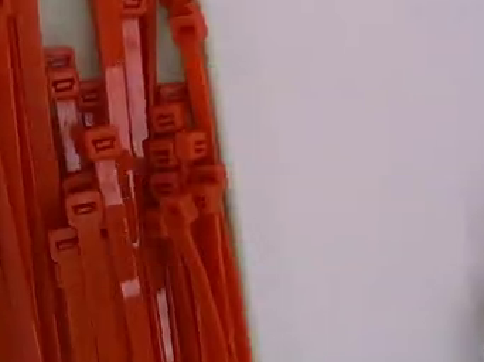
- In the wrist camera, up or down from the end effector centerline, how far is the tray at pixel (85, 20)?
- up 3.2 cm
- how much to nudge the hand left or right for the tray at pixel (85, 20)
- left 4.0 cm
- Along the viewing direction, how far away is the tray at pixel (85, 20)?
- around 16.1 cm
